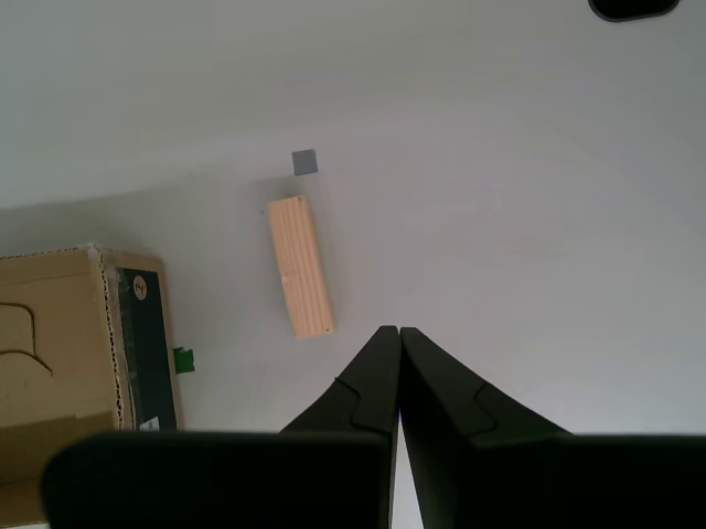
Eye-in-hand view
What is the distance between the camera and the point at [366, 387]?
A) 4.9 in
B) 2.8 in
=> B) 2.8 in
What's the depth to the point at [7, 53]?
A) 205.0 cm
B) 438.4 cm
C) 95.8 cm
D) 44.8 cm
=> D) 44.8 cm
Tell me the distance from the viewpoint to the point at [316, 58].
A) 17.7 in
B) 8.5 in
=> A) 17.7 in
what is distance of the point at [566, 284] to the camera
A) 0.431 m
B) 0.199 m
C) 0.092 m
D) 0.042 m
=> A) 0.431 m
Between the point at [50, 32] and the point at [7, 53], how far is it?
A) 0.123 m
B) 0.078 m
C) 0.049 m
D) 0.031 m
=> C) 0.049 m
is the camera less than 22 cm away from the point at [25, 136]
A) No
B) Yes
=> A) No
